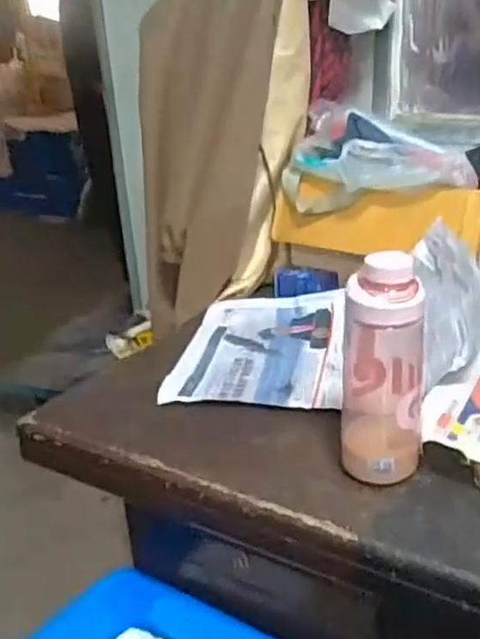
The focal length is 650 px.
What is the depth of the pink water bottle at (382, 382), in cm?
59.6
